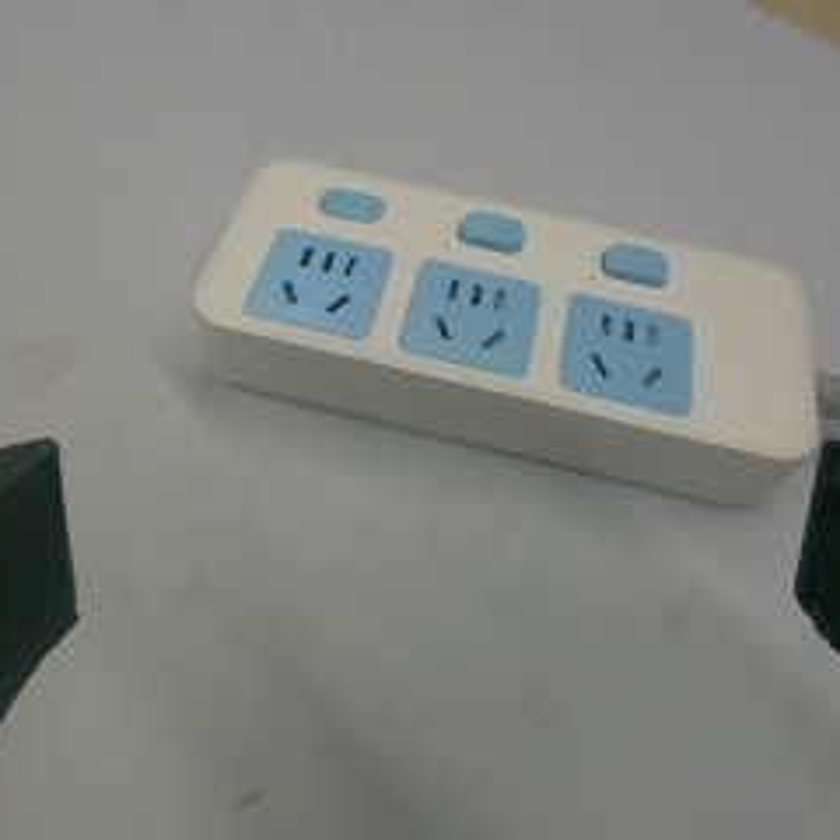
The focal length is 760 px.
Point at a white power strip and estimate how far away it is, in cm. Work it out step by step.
Location: (572, 341)
Endpoints: (213, 252), (815, 401)
Size in pixels = √((815 − 213)² + (401 − 252)²) = 620 px
Actual size ≈ 16.3 cm
Distance from the camera = focal length × actual size / size in pixels = 760 × 16.3 / 620 = 20.0 cm
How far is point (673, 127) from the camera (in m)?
0.298
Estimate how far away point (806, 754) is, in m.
0.175
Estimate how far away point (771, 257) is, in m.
0.262
